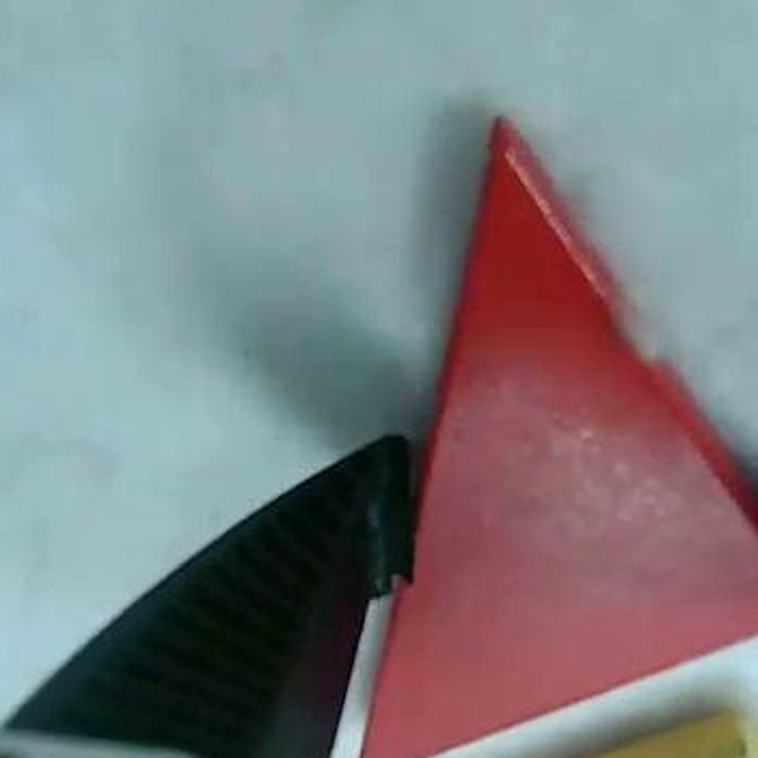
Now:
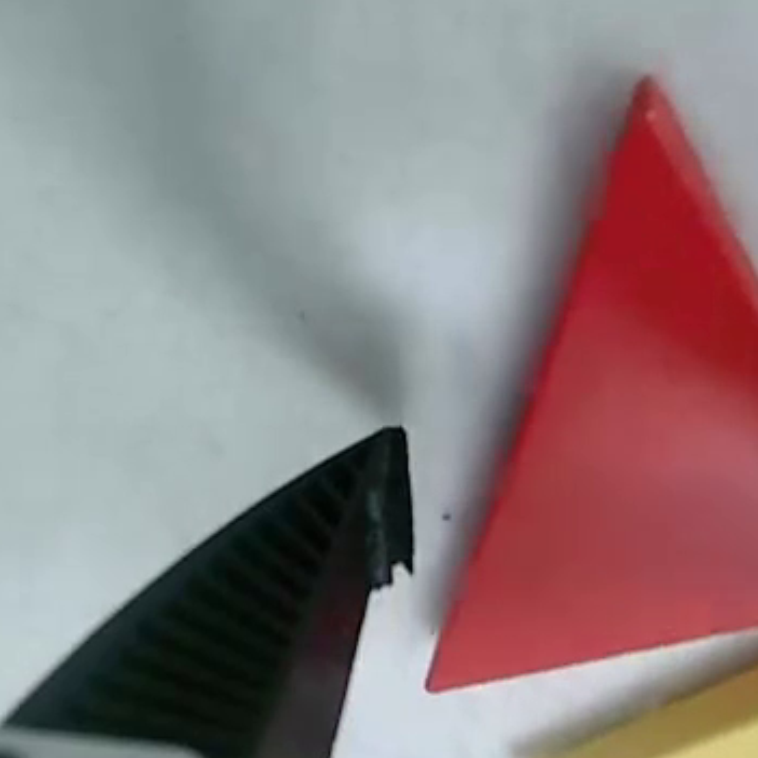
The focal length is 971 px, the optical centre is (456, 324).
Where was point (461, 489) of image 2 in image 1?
hidden
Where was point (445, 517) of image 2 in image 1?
hidden
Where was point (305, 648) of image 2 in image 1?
on the gripper
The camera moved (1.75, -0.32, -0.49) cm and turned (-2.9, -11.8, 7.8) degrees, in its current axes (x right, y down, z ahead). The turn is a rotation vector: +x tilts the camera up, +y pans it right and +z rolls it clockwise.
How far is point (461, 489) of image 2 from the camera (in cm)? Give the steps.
Same point in image 1: hidden, so can't triangulate
Depth: about 14.0 cm
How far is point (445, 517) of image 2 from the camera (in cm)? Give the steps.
Same point in image 1: hidden, so can't triangulate
Depth: about 14.4 cm
